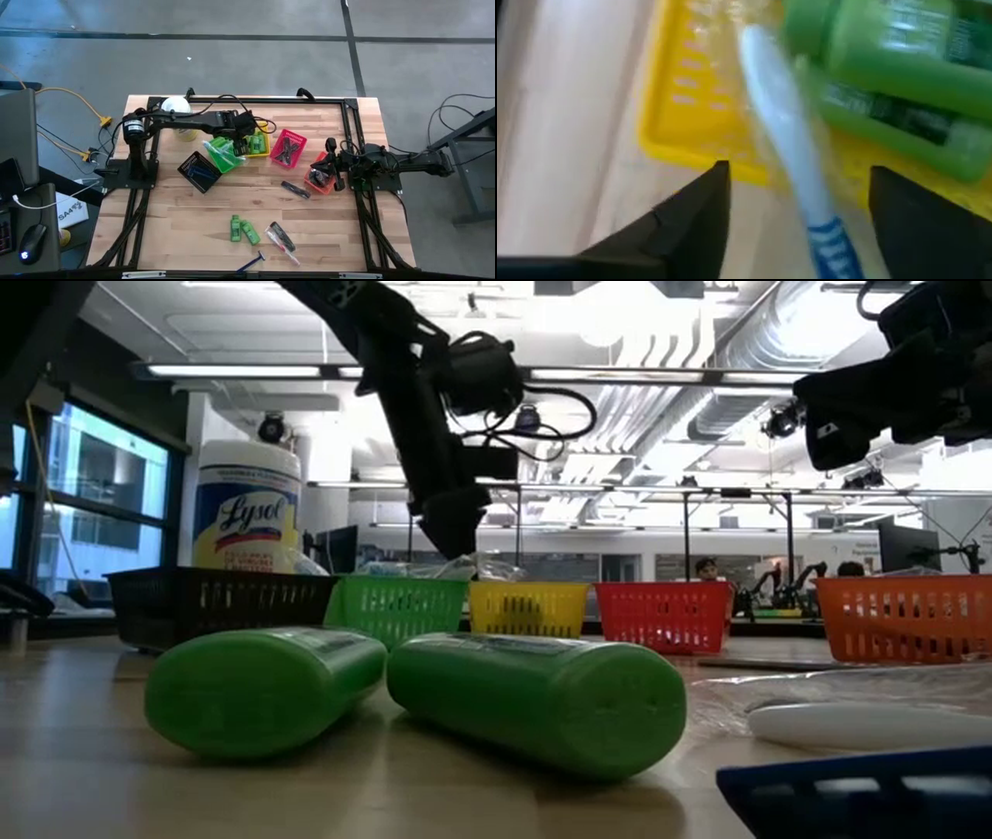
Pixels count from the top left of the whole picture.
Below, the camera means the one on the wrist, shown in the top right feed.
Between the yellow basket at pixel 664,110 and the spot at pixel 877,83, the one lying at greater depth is the yellow basket at pixel 664,110.
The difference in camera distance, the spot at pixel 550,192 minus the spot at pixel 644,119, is 9.7 centimeters.
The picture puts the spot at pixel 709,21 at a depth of 14.6 centimeters.
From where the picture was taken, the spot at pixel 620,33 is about 20.8 centimeters away.
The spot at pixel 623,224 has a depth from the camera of 20.8 centimeters.
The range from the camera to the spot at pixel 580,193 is 21.9 centimeters.
